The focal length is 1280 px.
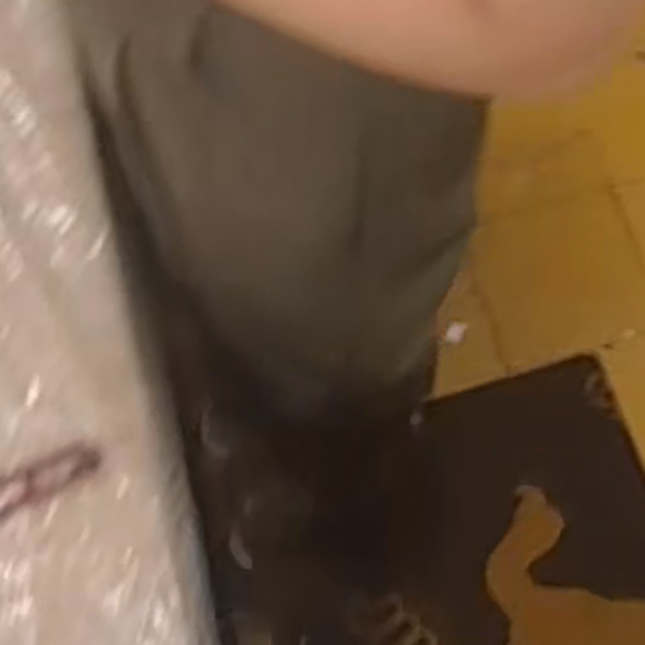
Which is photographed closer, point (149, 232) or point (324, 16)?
point (324, 16)

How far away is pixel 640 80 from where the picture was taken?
1606mm

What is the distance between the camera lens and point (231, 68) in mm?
605

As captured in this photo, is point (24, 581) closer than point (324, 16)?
No

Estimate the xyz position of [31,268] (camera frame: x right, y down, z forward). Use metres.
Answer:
(-0.174, -0.033, 0.756)

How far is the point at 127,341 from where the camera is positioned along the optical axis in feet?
2.437

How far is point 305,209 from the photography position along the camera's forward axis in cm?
68.0

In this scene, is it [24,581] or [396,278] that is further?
[396,278]

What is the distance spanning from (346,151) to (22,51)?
1.011ft

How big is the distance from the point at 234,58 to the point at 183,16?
0.031 metres

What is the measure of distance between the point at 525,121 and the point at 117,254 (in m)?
0.905

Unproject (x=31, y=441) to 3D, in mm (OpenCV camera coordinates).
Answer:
(-164, 66, 720)

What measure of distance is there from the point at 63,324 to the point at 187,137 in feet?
0.500

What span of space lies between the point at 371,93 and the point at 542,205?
984 millimetres

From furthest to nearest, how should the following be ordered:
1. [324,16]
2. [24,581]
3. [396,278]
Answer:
[396,278] > [24,581] > [324,16]

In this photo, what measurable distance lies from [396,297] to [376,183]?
5.60 inches

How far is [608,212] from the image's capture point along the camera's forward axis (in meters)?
1.560

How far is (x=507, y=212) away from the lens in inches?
61.36

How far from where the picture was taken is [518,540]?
0.916 m

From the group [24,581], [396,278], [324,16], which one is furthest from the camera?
[396,278]

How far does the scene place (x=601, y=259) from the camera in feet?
5.090

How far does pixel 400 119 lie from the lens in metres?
0.624

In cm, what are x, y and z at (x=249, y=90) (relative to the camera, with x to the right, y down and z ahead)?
(-3.5, -11.3, 61.4)
